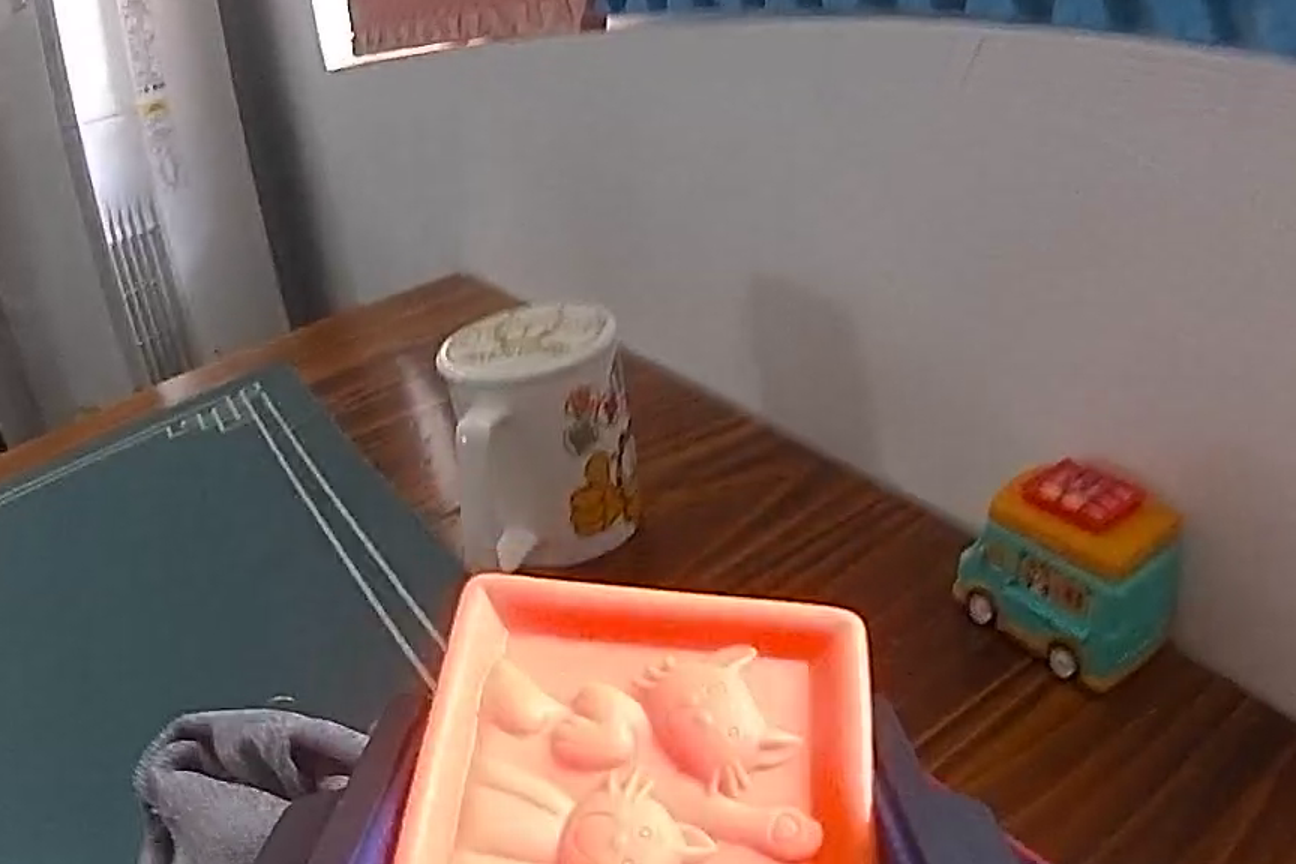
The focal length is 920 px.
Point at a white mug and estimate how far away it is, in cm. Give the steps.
Pixel: (540, 398)
Edges: (458, 447), (629, 424)
Span in pixels = sqrt((629 - 458)^2 + (447 - 424)^2) = 173 px
Physical span: about 7.9 cm
Distance = focal length * physical span / span in pixels = 920 * 7.9 / 173 = 42.0 cm
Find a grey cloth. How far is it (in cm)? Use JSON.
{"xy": [215, 783], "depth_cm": 18.7}
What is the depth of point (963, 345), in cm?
37.4
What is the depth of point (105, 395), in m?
1.343
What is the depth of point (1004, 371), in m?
0.359
